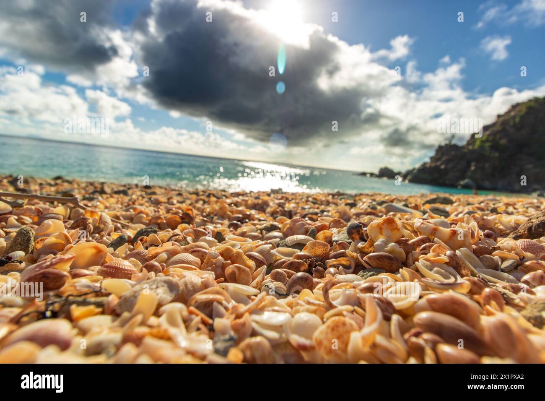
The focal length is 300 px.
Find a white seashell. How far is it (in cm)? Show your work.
Location: (240, 288)
Edges: (219, 284), (259, 292)
Apparent size = √((259 - 219)² + (292 - 284)²) = 41 px
Physical size ≈ 1.5 cm
Distance from the camera = focal length × physical size / apparent size = 300 × 1.5 / 41 = 11.0 cm
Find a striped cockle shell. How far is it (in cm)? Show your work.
Location: (87, 255)
Edges: (66, 253), (107, 250)
Apparent size = √((107 - 66)² + (253 - 250)²) = 41 px
Physical size ≈ 1.6 cm
Distance from the camera = focal length × physical size / apparent size = 300 × 1.6 / 41 = 11.7 cm
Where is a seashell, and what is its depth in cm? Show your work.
Location: (452, 331)
Edges: (416, 315), (493, 352)
Apparent size = √((493 - 416)² + (352 - 315)²) = 85 px
Physical size ≈ 2.2 cm
Distance from the camera = focal length × physical size / apparent size = 300 × 2.2 / 85 = 7.8 cm
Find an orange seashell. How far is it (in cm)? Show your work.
Location: (47, 265)
Edges: (21, 275), (75, 256)
Apparent size = √((75 - 21)² + (275 - 256)²) = 57 px
Physical size ≈ 1.9 cm
Distance from the camera = focal length × physical size / apparent size = 300 × 1.9 / 57 = 10.0 cm
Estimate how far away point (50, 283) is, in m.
0.09
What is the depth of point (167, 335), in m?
0.07
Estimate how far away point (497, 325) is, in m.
0.07
